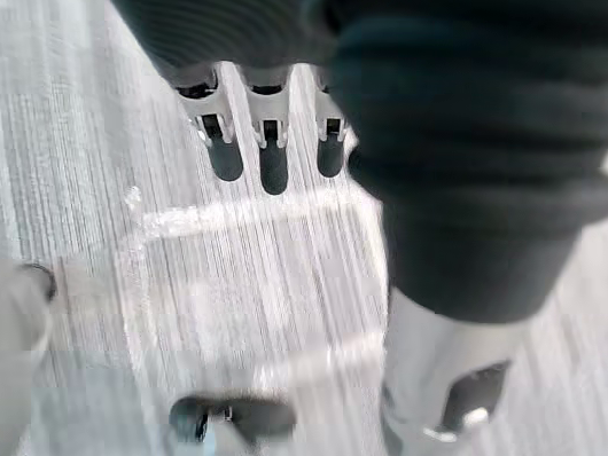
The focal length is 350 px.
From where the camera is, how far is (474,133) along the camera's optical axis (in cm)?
5.1

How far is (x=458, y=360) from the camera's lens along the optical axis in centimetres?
8.2

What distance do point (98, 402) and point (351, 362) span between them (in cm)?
37.2

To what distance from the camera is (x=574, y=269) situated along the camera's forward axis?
2.413ft

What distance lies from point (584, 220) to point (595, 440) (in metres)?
0.933

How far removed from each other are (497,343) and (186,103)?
0.126 metres

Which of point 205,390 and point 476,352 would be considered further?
point 205,390

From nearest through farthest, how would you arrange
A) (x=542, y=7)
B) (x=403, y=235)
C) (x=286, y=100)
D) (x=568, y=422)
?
1. (x=542, y=7)
2. (x=403, y=235)
3. (x=286, y=100)
4. (x=568, y=422)

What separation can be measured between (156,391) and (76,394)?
3.93 inches

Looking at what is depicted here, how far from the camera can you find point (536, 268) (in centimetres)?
6.2

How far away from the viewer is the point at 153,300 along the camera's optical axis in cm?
50.1

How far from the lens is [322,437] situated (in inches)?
21.02

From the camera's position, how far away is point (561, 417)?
0.659 metres

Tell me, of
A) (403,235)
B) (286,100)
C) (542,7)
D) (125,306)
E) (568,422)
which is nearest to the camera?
(542,7)

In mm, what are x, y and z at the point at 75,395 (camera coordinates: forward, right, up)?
(454, -305, -224)

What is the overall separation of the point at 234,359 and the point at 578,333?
2.265 feet

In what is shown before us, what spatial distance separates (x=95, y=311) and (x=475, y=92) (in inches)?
21.55

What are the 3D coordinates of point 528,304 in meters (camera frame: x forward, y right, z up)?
(0.069, 0.044, -0.015)

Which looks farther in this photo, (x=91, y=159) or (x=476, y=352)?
(x=91, y=159)

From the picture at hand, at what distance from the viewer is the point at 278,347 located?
0.536m

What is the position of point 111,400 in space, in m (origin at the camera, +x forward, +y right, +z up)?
(0.468, -0.264, -0.237)

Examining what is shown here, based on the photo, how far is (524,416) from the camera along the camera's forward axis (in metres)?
0.625

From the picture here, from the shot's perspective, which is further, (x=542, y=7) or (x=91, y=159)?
(x=91, y=159)
